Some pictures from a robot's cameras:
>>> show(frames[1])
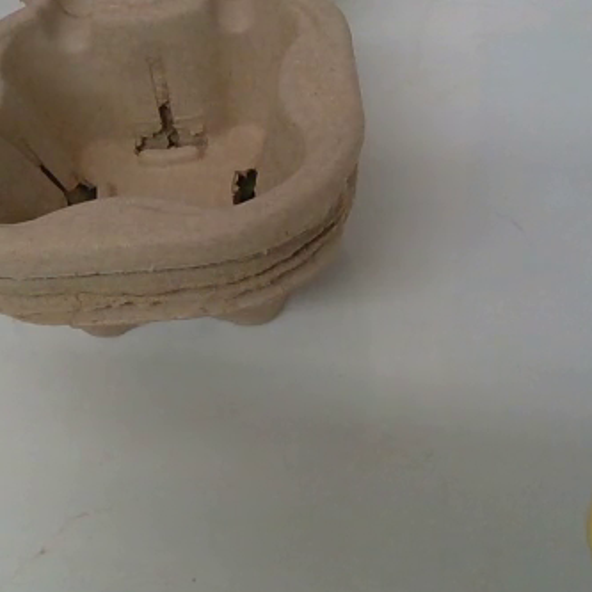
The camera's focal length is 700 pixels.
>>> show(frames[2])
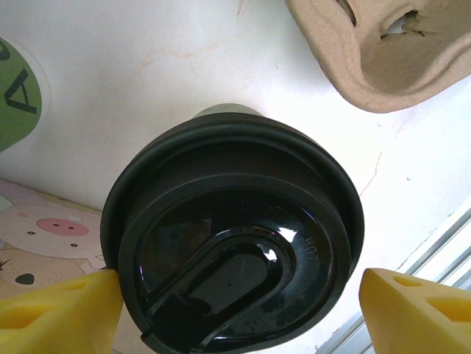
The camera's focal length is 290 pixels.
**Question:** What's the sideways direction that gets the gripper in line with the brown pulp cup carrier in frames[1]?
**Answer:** left

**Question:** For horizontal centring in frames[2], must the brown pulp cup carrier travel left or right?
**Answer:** left

